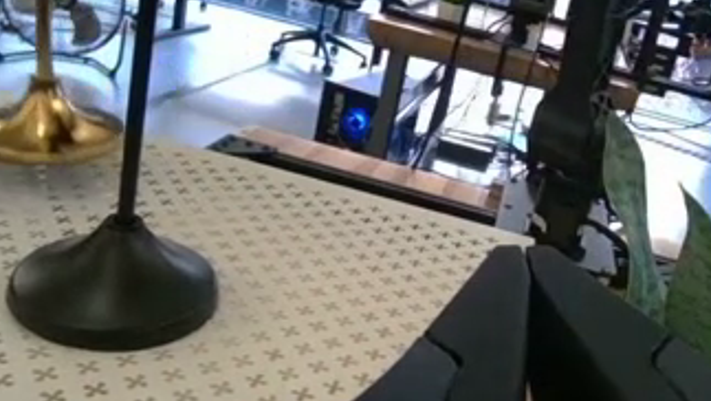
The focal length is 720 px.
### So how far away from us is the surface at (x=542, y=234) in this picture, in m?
0.709 metres

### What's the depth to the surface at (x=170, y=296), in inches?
9.9 inches

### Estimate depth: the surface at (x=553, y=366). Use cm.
8.3 centimetres

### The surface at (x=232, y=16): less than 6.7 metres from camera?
yes

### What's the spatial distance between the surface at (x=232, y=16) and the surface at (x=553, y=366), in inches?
201.0 inches

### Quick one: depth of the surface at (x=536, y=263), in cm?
9.6 centimetres

